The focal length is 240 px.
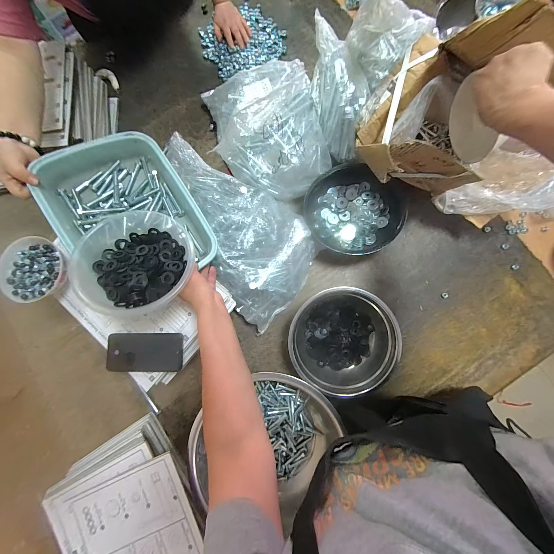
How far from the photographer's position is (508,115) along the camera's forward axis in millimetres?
289

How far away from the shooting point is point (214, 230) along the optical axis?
565 mm

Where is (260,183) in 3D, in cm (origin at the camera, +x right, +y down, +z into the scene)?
(-4.0, -22.7, 57.2)

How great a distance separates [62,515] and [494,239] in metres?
1.068

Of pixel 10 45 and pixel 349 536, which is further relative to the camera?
pixel 10 45

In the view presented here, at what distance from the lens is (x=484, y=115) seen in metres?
0.321

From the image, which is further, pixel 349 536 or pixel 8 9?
pixel 8 9

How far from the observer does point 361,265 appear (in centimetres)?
62.1

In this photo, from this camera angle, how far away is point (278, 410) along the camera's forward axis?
0.559 m

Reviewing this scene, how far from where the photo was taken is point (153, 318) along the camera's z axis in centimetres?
49.5

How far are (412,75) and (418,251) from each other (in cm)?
37.2

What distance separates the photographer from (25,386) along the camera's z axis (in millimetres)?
518

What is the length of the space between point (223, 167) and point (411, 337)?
2.210 ft

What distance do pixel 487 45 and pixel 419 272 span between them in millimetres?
420

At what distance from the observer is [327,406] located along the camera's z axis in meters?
0.510

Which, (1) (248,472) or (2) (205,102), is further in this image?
(2) (205,102)

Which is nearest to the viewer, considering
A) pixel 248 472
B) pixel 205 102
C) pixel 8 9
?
pixel 248 472

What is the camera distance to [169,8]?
2.132 feet

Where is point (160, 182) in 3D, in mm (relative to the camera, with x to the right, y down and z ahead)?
(-247, -201, 504)

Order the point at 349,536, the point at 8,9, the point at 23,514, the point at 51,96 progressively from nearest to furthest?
the point at 349,536 → the point at 8,9 → the point at 23,514 → the point at 51,96

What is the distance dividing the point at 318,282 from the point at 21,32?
2.388 ft

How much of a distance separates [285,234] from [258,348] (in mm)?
298

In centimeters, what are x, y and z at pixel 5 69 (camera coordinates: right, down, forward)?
(-42.8, -32.7, 37.4)
